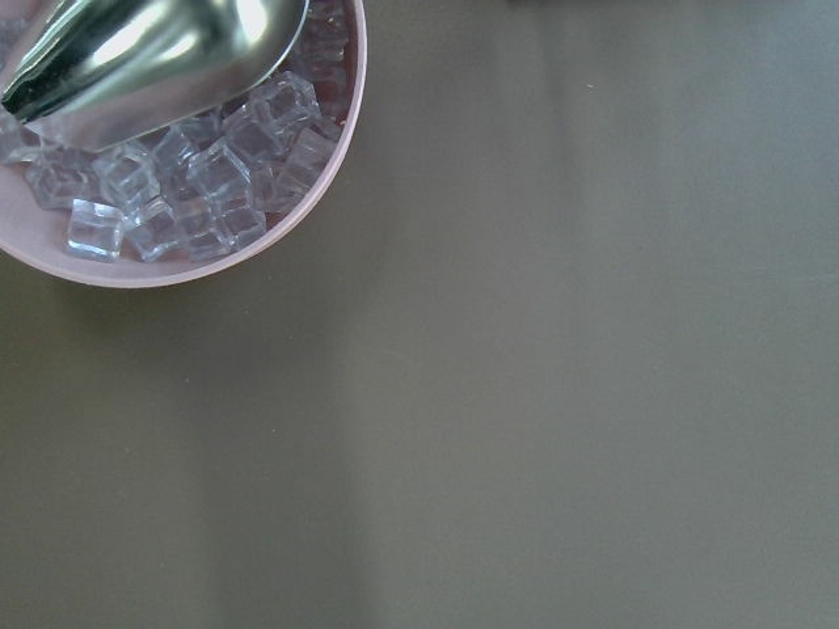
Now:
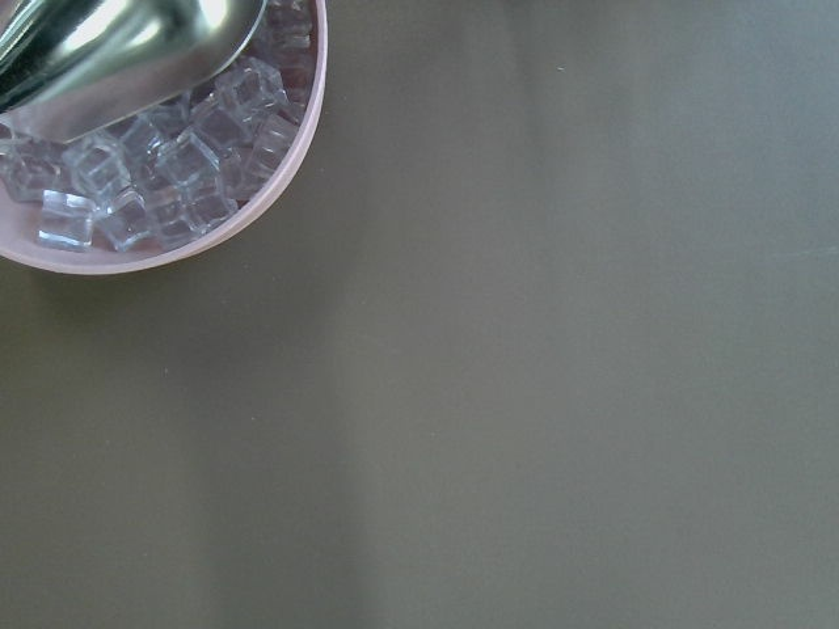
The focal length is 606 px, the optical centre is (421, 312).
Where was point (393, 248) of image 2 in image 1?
[419, 262]
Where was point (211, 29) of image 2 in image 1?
[251, 42]
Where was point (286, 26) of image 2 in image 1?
[321, 40]
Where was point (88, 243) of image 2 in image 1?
[116, 253]
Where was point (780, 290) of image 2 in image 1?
[807, 313]
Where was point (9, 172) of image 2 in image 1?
[37, 178]
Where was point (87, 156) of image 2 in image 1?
[116, 166]
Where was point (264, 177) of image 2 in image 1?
[295, 191]
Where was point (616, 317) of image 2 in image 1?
[642, 337]
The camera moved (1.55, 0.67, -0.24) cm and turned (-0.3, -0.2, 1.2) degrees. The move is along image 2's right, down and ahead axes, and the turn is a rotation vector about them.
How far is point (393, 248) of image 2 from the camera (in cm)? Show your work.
In image 1: (419, 262)
Lens distortion: small
Without the rotation = (419, 262) rotated by (0.3, 0.2, -1.2) degrees = (420, 259)
Parallax in x = 420 - 393 = 27 px
Pixels from centre = 420 - 421 = -1 px
Depth = (focal length * move right - pixels from centre * move ahead) / parallax = (606 * 1.55 - (-1) * (-0.24)) / 27 = (939.3 - 0.24) / 27 = 939.06 / 27 = 34.8 cm
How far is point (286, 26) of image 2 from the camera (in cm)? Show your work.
In image 1: (321, 40)
Lens distortion: small
Without the rotation = (321, 40) rotated by (0.3, 0.2, -1.2) degrees = (317, 38)
Parallax in x = 317 - 286 = 31 px
Pixels from centre = 317 - 421 = -104 px
Depth = (focal length * move right - pixels from centre * move ahead) / parallax = (606 * 1.55 - (-104) * (-0.24)) / 31 = (939.3 - 24.96) / 31 = 914.34 / 31 = 29.5 cm
